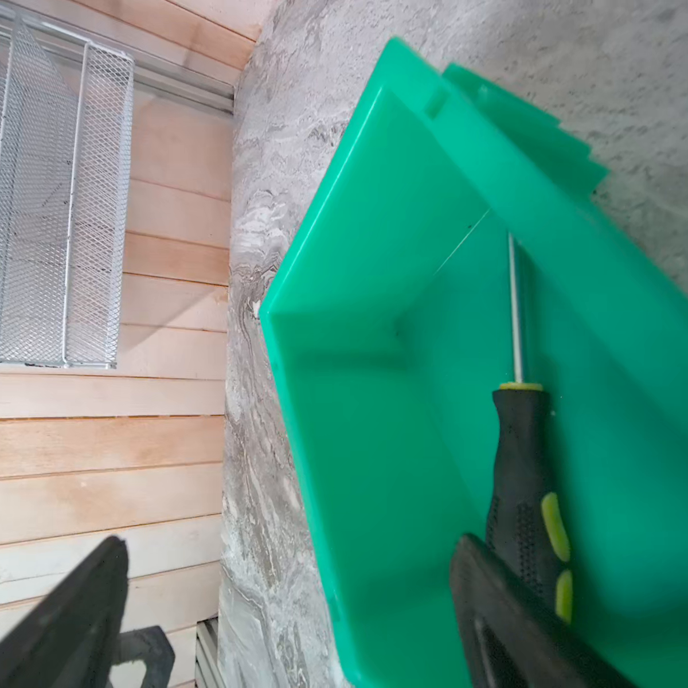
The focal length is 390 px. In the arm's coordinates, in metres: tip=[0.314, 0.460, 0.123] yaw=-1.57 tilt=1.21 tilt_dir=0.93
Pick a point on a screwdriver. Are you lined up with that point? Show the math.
Screwdriver: at (520, 470)
Spot straight below the gripper: (536, 516)
Gap right in the picture ≈ -0.004 m
Gap up in the picture ≈ 0.014 m
Picture right, in the arm's axes = (cos(yaw), sin(yaw)) = (cos(-1.57), sin(-1.57)) = (0.001, -1.000)
Picture up, in the arm's axes = (-sin(yaw), cos(yaw)) = (1.000, 0.001)
Move = gap right × picture right + gap up × picture up = -0.004 × (0.001, -1.000) + 0.014 × (1.000, 0.001) = (0.014, 0.004) m
New position = tip + move = (0.314, 0.460) + (0.014, 0.004) = (0.328, 0.464) m
Distance to move = √(0.014² + 0.004²) = 0.015 m
Lined up (within 0.02 m)? 0.015 < 0.02, so yes
